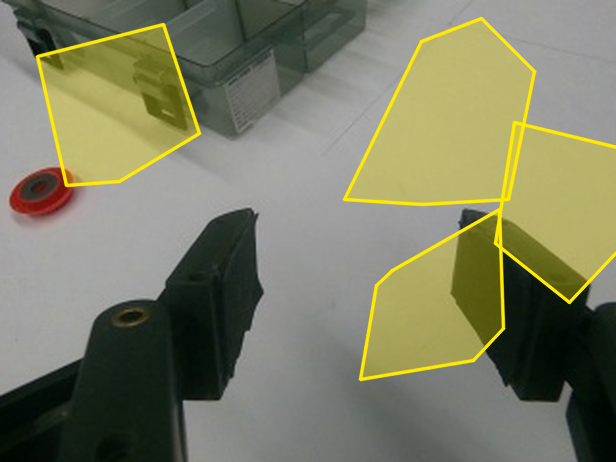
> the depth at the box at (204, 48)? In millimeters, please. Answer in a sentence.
I'd estimate 230mm.
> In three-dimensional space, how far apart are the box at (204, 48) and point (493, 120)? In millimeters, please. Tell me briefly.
About 157mm.
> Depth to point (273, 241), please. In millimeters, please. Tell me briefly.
About 174mm from the camera.
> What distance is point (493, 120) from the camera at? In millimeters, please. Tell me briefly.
About 203mm.
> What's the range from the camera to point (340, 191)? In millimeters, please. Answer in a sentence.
I'd say 186mm.
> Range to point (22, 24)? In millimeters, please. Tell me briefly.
Roughly 254mm from the viewpoint.
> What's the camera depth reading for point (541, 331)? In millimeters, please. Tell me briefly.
71mm from the camera.
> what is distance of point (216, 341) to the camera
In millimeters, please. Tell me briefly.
74mm from the camera.
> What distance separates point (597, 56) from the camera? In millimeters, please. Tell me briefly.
Around 225mm.
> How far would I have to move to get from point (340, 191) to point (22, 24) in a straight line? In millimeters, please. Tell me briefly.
Just about 223mm.
